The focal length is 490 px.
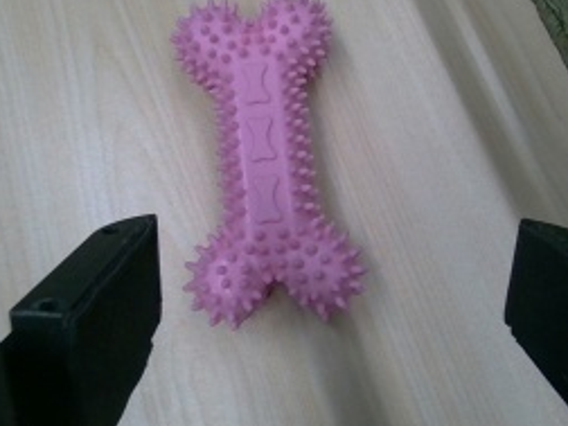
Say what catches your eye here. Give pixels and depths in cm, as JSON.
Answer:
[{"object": "pink spiky bone toy", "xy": [264, 163], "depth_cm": 16.2}]

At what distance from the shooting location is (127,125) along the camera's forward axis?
19.7cm

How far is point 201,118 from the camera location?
19.6 centimetres

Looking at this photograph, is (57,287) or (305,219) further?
(305,219)

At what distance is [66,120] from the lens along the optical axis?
199 mm

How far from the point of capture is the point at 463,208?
18.2 cm

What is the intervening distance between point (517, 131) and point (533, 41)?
3.9 centimetres

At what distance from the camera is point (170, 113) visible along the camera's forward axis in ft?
0.647

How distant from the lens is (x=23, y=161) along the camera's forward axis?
0.197 metres

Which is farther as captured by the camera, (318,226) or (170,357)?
(170,357)

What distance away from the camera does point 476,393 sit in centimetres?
17.0

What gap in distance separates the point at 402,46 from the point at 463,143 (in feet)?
0.153

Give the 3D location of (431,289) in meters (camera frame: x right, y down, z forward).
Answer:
(0.053, 0.028, 0.177)

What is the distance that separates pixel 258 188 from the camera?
16.0 cm

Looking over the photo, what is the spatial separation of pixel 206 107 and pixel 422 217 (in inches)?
3.75

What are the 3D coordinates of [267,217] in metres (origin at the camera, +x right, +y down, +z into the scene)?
(-0.005, 0.001, 0.157)

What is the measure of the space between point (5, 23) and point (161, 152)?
0.307 feet

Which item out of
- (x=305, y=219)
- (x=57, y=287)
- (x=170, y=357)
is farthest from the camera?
(x=170, y=357)
